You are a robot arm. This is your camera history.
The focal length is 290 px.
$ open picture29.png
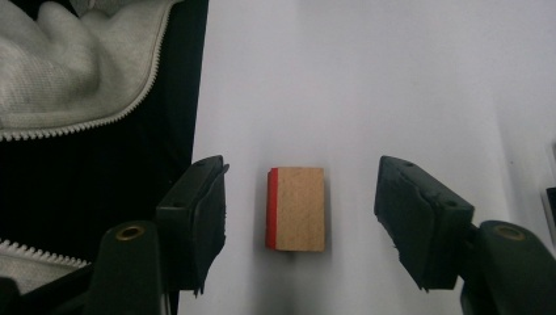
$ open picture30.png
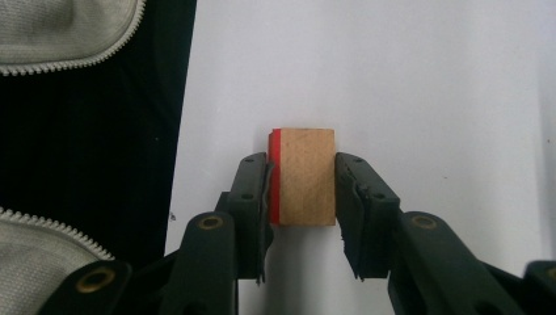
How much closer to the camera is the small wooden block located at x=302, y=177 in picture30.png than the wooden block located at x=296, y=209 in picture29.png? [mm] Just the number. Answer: 34
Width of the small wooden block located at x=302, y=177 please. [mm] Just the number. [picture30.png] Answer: 19
